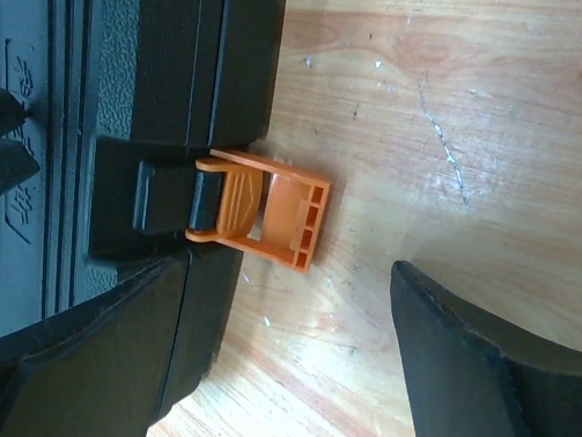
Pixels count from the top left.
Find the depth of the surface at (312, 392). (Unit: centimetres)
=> Estimated at 18 cm.
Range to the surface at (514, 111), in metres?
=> Maybe 0.12 m.
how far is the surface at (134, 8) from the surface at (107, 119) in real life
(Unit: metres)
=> About 0.03 m apart.
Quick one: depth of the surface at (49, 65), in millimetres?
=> Roughly 157 mm.
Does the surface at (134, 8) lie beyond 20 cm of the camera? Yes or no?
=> No
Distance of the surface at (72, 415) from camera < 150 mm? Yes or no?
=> Yes
